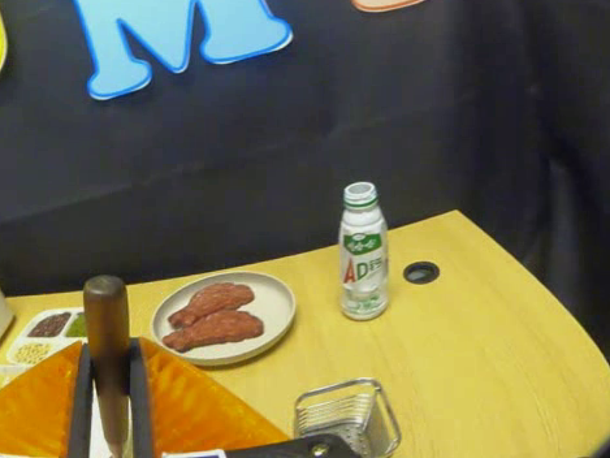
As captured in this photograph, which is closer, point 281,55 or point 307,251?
point 281,55

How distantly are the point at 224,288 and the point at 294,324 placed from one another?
0.138 meters

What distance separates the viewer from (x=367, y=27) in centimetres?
68.5

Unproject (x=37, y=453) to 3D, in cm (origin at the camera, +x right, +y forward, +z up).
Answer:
(-5.1, 7.0, -6.1)

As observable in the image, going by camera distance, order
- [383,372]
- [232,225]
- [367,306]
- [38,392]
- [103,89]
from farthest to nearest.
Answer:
[232,225] → [103,89] → [367,306] → [383,372] → [38,392]

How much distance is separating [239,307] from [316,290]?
0.117 m

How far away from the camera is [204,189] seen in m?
0.737

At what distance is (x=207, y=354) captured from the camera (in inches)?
20.42

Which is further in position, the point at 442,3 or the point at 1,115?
the point at 442,3

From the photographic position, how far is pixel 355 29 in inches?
26.86

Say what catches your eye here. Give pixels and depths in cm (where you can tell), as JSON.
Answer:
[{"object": "light wooden tabletop", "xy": [479, 377]}, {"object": "small white bottle", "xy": [363, 251], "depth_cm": 50.0}, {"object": "small clear basket", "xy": [347, 419]}, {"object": "spoon", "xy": [108, 366], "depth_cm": 12.1}]

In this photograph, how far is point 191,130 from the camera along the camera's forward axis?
692 mm

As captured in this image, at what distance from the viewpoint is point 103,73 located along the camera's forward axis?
622 mm

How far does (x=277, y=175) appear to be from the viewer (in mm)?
755

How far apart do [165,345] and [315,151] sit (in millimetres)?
447

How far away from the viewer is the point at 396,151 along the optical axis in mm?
786

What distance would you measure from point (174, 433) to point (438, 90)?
806 millimetres

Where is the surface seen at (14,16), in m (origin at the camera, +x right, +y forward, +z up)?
(-0.478, 0.533, 0.440)
